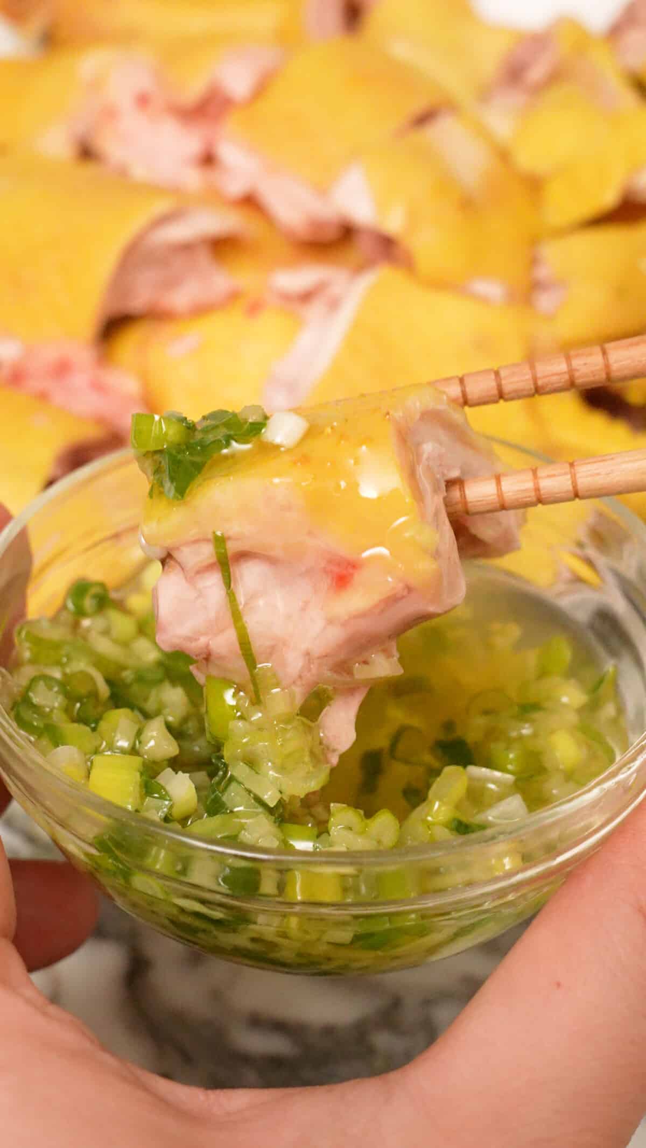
**Question:** How wide does the hand have to open to take the piece of chicken at (325, 544)? (Unit: metres) No need to be exact.
**Answer:** 0.04

**Question:** What's the 3D distance the green scallion piece at (237, 611) to the piece of chicken at (325, 544)? (Unit: metres) No need to be exact.
**Answer:** 0.02

**Question:** What's the physical length of the piece of chicken at (325, 544)? (Unit: metres) No need to be exact.
**Answer:** 0.06

**Question:** Please estimate the real-world length of the green scallion piece at (237, 611), taking its longest visible dimension. (Unit: metres) No need to be exact.
**Answer:** 0.03

